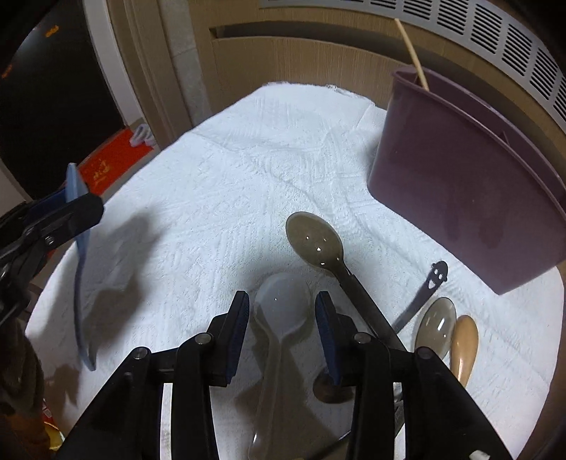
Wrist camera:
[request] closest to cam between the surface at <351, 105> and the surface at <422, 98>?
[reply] the surface at <422, 98>
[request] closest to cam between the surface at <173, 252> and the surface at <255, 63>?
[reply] the surface at <173, 252>
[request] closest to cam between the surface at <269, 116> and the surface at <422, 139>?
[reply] the surface at <422, 139>
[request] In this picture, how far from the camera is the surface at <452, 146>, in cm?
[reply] 8.6 cm
